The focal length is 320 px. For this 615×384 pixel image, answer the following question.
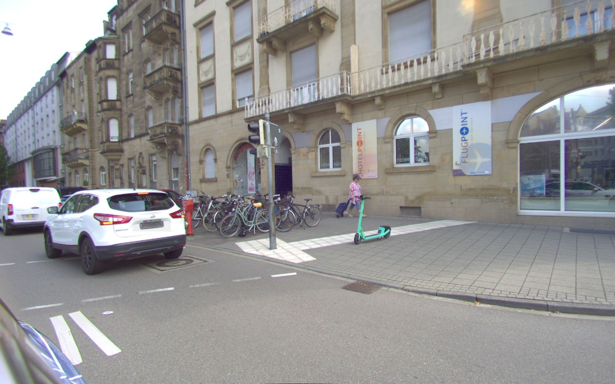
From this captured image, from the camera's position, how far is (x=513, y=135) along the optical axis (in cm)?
932

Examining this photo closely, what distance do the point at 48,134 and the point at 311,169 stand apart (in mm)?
50967

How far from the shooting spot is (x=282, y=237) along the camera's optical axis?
361 inches

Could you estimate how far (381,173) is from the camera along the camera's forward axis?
477 inches

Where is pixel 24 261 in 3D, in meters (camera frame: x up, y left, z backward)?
(-1.56, 6.29, -7.22)

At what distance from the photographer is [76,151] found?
33.3 metres

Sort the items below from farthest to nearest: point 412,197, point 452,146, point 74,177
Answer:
point 74,177
point 412,197
point 452,146

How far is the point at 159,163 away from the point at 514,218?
22.6 meters

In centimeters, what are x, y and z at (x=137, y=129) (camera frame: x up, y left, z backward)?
(498, 1363, -2643)

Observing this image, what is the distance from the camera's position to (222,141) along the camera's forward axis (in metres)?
18.7

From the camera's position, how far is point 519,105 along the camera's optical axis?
9237 millimetres

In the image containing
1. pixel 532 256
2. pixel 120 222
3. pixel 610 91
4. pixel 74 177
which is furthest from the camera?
pixel 74 177

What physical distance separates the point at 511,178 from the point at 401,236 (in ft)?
13.0

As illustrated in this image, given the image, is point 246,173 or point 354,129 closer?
point 354,129

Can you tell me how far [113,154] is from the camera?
28549 mm

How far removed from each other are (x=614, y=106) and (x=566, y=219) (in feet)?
9.79

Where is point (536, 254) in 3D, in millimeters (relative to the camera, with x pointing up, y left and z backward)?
(-1188, -4462, -6096)

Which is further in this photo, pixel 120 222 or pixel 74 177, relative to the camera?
pixel 74 177

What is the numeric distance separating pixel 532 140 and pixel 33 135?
70065 millimetres

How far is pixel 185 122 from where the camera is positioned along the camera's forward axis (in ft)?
69.7

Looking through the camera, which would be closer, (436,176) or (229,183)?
(436,176)

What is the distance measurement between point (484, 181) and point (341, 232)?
4744 millimetres

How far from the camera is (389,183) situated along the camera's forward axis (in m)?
11.9
